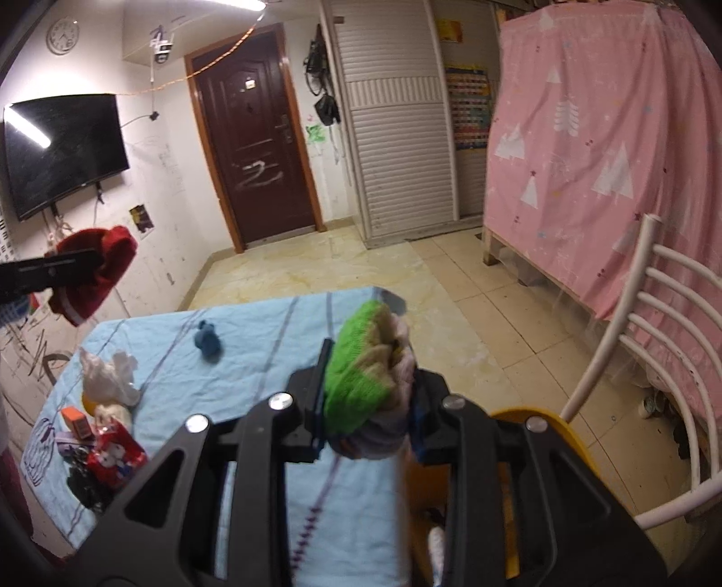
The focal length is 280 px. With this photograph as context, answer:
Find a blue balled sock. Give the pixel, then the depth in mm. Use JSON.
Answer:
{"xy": [209, 341], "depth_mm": 270}

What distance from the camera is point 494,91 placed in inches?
63.78

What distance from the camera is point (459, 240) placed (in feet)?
6.60

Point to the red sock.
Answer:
(97, 276)

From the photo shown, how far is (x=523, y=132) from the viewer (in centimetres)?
104.8

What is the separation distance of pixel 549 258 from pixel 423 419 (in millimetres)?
1310

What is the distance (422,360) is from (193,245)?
7.130 feet

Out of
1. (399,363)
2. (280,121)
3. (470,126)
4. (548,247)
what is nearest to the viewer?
(399,363)

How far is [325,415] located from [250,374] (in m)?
0.20

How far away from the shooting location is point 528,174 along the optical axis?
42.75 inches

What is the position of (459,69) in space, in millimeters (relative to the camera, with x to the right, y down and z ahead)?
(691, -1581, 1505)

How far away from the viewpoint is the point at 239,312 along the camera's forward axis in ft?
1.08

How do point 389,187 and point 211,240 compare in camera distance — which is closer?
point 389,187

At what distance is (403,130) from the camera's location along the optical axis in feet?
5.51

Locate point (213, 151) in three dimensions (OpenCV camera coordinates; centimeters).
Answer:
(-136.2, -119.4, 200.7)

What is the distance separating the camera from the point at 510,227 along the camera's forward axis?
130.4 centimetres

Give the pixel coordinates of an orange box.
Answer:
[76,420]

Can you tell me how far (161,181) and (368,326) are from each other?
2425 mm

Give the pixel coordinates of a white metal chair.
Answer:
(636, 277)

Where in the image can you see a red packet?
(115,456)

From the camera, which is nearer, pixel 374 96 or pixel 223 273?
pixel 374 96

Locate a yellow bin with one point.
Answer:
(569, 434)

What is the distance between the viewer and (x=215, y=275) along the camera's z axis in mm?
2209
